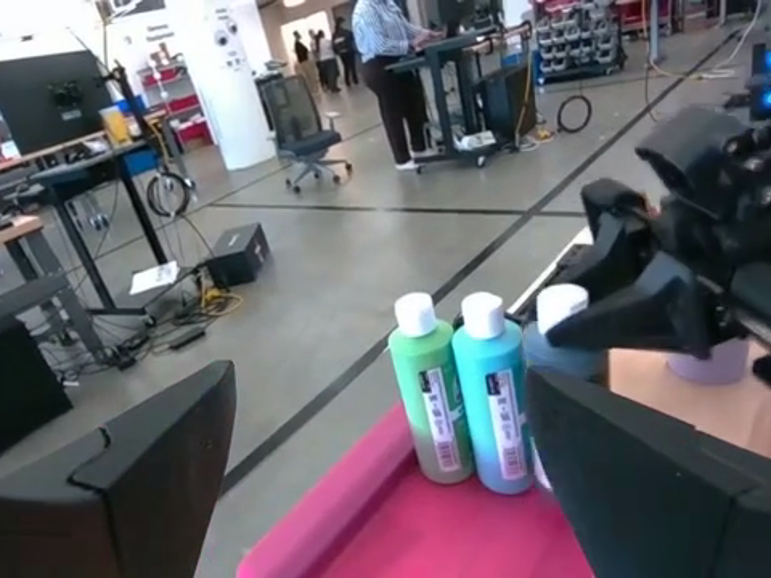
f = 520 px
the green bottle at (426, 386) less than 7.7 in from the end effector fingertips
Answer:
No.
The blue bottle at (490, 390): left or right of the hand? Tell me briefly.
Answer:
Hmm, right.
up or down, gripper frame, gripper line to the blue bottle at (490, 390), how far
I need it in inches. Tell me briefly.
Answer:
Approximately 5.1 in down.
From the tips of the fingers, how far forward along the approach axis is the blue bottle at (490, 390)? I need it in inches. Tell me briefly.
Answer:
Something like 8.6 in.
